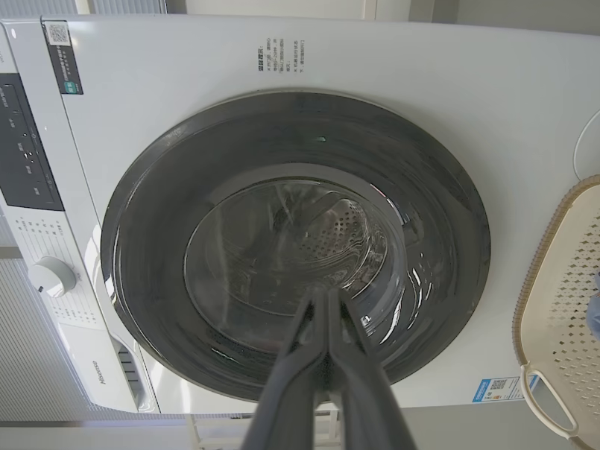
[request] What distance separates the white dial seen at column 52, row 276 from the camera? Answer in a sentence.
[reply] That's 0.456 m.
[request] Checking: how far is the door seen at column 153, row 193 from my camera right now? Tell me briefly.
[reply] Approximately 0.375 m.
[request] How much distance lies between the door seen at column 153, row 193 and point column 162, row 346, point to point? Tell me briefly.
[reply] Around 0.230 m.
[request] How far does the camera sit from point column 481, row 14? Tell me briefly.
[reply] Close to 0.874 m.
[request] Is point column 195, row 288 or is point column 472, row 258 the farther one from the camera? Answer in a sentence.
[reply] Point column 195, row 288, it's more distant.
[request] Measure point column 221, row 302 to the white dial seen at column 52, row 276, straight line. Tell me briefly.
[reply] Around 0.210 m, point to point.
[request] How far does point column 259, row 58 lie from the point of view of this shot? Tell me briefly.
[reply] Looks like 0.351 m.
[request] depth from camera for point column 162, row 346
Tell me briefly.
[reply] 0.491 m.
